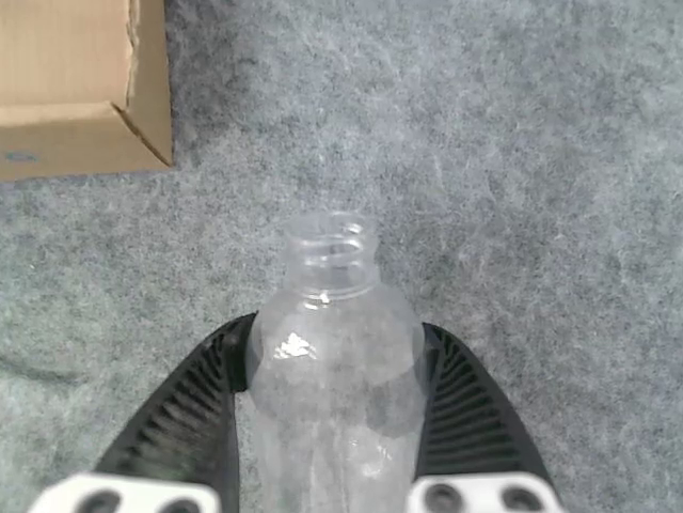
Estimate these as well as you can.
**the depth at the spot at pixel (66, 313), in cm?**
The spot at pixel (66, 313) sits about 17.7 cm away.

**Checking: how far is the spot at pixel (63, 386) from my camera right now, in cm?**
Approximately 17.2 cm.

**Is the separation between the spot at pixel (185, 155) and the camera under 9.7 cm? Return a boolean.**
False

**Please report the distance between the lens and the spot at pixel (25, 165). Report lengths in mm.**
I'd say 161 mm.

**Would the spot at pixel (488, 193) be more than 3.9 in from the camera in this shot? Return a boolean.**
True

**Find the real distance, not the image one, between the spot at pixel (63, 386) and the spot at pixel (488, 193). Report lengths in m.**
approx 0.177 m

